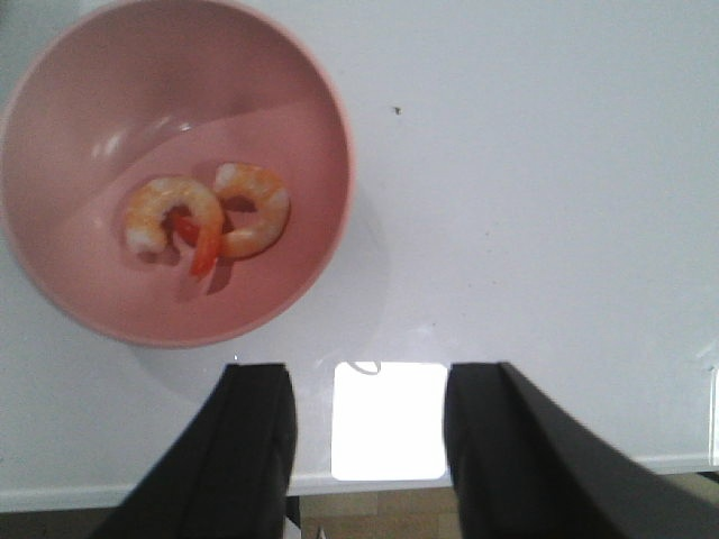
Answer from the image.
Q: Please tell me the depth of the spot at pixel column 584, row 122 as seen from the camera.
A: 302 mm or so.
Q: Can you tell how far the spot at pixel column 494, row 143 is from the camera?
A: Its depth is about 296 mm.
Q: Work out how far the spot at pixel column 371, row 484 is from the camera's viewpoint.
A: Around 284 mm.
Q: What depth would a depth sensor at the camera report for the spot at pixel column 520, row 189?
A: Around 297 mm.
